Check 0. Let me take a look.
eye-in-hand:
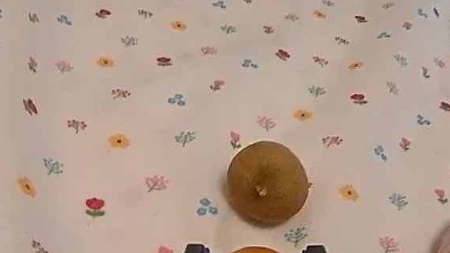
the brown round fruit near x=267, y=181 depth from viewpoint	19 cm.
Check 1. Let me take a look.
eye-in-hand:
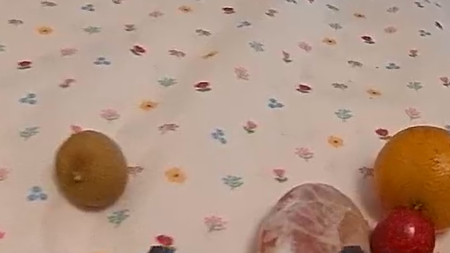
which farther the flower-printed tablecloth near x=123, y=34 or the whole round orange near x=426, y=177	The flower-printed tablecloth.
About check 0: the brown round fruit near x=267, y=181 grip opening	3 cm.
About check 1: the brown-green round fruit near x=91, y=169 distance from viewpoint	20 cm.
